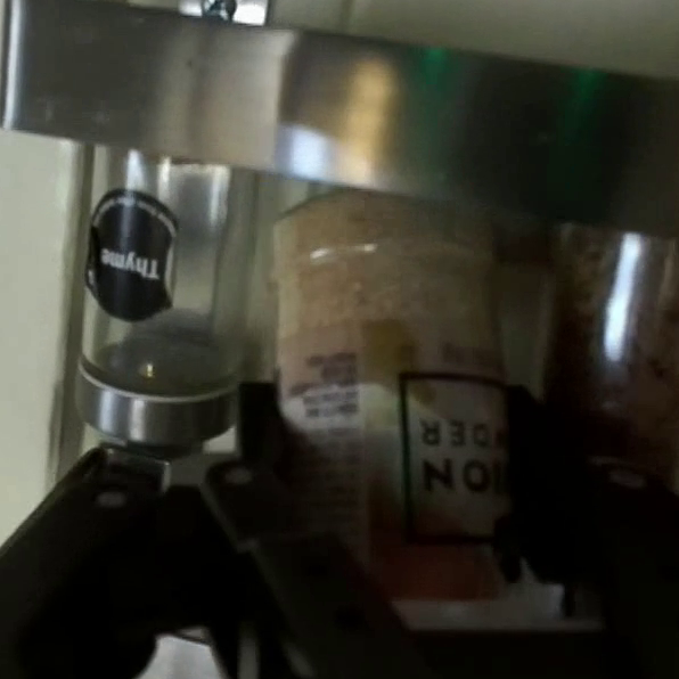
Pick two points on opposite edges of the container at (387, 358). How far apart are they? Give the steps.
Physical size ≈ 3.9 cm
Opposite edges: (282, 400), (504, 390)
Apparent size = √((504 - 282)² + (400 - 390)²) = 222 px
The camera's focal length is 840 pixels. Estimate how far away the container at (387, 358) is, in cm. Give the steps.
Distance from the camera = focal length · physical size / apparent size = 840 · 3.9 / 222 = 14.8 cm
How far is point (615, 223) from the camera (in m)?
0.138
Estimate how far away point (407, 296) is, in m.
0.145
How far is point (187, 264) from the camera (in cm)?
19.5
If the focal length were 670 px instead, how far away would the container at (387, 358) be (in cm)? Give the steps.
Distance from the camera = focal length · physical size / apparent size = 670 · 3.9 / 222 = 11.8 cm
